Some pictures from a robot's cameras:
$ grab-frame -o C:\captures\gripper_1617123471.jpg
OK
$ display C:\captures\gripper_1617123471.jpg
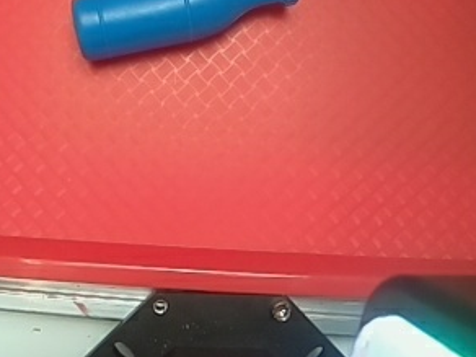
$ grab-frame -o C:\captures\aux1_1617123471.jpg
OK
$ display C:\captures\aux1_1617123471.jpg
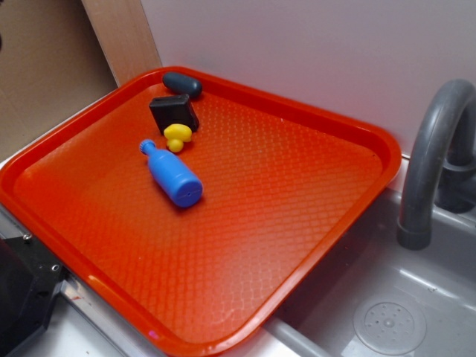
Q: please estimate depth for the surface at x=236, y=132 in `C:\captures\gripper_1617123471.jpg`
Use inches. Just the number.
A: 12.2
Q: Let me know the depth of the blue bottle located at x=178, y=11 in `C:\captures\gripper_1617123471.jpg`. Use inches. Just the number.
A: 11.0
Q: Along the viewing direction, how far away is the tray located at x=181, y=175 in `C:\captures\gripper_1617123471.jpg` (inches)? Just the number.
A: 12.0
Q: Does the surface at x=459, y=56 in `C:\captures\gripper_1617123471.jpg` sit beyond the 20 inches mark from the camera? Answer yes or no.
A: no
